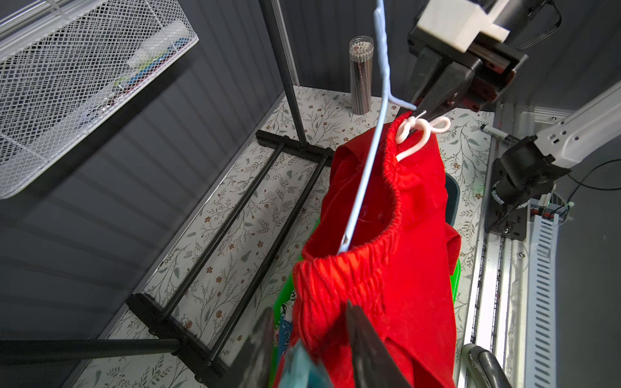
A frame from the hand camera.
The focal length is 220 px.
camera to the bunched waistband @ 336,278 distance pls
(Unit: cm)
I'd estimate 9.0 cm.
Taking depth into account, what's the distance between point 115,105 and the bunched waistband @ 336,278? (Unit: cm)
roughly 45.1 cm
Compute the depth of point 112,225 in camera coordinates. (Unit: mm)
508 mm, roughly.
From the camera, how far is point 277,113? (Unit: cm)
It's 82.8 cm away.
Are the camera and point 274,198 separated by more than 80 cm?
No
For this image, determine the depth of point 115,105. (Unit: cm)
Around 35.3 cm.
